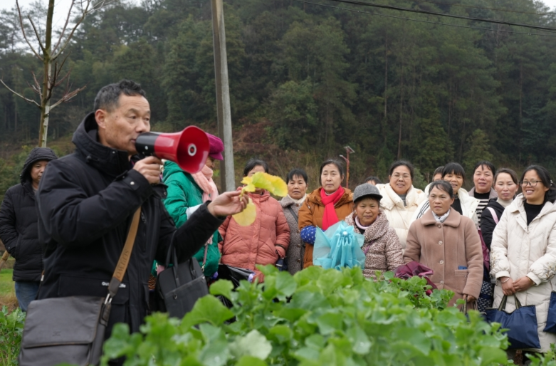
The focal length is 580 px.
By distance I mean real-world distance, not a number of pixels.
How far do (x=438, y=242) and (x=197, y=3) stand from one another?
6753cm

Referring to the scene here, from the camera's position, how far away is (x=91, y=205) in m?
2.04

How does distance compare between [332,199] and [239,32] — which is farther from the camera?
[239,32]

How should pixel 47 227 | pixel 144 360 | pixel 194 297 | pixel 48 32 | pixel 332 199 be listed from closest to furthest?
pixel 144 360 < pixel 47 227 < pixel 194 297 < pixel 48 32 < pixel 332 199

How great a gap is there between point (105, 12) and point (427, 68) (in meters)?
43.8

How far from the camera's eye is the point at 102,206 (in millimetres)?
2047

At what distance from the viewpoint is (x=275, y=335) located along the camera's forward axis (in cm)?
147

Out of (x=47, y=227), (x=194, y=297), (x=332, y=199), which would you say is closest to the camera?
(x=47, y=227)

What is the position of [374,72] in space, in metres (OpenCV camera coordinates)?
(8.84, -10.05, 52.88)

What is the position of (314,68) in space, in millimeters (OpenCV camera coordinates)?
(3152, -9980, 50250)

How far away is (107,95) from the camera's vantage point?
236 centimetres

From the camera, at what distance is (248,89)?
52.5 meters

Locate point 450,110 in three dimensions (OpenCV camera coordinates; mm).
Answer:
(15429, -6535, 51844)

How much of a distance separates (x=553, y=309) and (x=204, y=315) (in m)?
4.14

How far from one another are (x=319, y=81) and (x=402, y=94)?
7.42 metres

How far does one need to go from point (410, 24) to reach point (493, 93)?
1018 cm

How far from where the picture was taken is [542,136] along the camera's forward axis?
52.5 metres

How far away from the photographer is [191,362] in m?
1.14

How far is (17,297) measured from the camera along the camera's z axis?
197 inches

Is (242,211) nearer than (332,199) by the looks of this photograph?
Yes

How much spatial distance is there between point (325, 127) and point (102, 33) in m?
32.8

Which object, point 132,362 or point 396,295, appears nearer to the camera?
point 132,362

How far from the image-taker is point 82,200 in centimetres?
209
